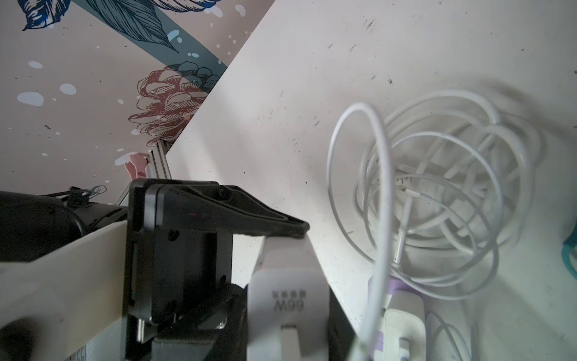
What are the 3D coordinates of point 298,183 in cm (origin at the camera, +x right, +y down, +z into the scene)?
(1.6, 1.0, 31.3)

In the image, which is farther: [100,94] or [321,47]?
[100,94]

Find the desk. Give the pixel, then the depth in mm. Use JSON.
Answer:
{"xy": [296, 94], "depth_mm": 348}

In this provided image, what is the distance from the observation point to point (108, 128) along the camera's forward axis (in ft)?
1.623

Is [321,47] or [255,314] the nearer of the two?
[255,314]

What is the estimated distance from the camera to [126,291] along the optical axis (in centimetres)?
11.3

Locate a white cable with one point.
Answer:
[387, 203]

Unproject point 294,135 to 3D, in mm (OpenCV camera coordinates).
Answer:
(12, -65, 334)

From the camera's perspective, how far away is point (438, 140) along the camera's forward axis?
0.225 m

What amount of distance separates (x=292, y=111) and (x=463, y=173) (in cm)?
24.4

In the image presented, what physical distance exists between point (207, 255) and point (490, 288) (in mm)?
251

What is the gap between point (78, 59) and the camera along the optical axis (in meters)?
0.388

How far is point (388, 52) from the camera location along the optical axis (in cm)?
27.7

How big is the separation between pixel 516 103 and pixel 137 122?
0.696 m

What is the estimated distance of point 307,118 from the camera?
0.327 metres

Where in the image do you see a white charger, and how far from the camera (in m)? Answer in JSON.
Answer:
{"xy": [286, 293], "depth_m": 0.070}

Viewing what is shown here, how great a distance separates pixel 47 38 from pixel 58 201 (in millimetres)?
414

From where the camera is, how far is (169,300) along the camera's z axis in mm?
118

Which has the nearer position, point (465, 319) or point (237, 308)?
point (237, 308)

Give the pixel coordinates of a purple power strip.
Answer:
(371, 287)

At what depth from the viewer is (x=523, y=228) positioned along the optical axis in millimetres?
182
